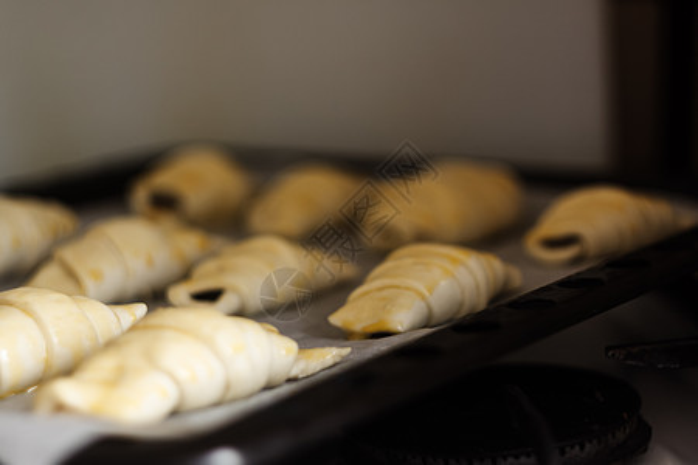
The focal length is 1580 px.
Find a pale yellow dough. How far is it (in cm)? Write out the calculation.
Pixel: (180, 366)
Edge pixels: (38, 394), (348, 347)
Size in pixels = sqrt((348 - 38)**2 + (394 - 347)**2) = 314 px
True size ~ 11.0 cm
Distance from the camera = focal length * true size / size in pixels = 1580 * 11.0 / 314 = 55.4 cm
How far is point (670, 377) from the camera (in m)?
0.687
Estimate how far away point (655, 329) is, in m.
0.724
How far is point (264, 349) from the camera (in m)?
0.573
